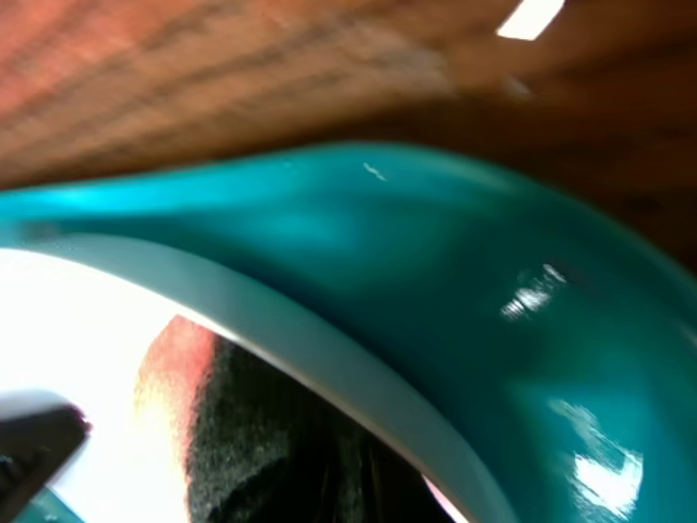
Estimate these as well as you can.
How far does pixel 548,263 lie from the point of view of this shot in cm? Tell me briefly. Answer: Roughly 6.6 cm.
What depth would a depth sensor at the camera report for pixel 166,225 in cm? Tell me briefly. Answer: It's 9.5 cm away.
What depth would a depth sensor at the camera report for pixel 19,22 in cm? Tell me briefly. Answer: I'd estimate 8.6 cm.
